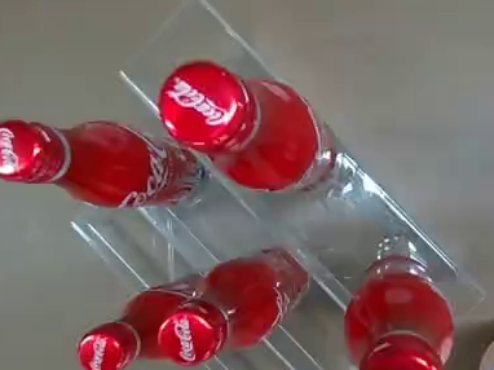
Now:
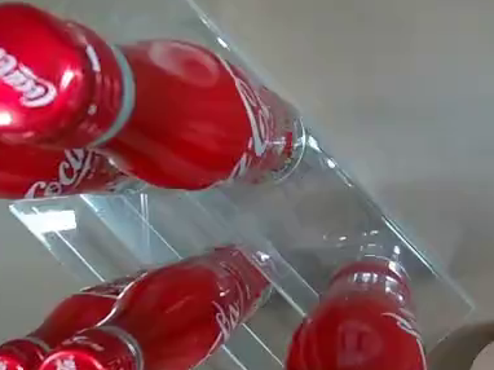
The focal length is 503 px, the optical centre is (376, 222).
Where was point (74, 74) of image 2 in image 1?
[238, 104]
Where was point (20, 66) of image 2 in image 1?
[206, 100]
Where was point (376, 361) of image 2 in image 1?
[422, 310]
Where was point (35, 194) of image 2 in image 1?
[128, 203]
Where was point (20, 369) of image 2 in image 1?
[116, 344]
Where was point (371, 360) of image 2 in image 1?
[418, 309]
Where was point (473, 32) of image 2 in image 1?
[477, 63]
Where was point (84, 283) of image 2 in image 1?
[137, 288]
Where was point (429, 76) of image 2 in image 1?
[439, 102]
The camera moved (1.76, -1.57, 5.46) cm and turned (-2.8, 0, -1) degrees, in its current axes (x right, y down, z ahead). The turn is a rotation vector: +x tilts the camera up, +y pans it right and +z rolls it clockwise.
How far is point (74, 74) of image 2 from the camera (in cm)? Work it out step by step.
In image 1: (238, 104)
Lens distortion: small
Corrected for the turn = (238, 104) rotated by (2.8, 0, 1) degrees = (239, 75)
Disparity in x = 239 - 74 = 165 px
Pixels from centre = 239 - 376 = -137 px
Depth = (focal length * move right - pixels from centre * move ahead) / disparity = (503 * 1.76 - (-137) * 5.46) / 165 = (885.28 - (-748.02)) / 165 = 1633.3 / 165 = 9.9 cm
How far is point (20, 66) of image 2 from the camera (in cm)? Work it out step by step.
In image 1: (206, 100)
Lens distortion: too large to triangulate
Depth by eye: about 9.6 cm
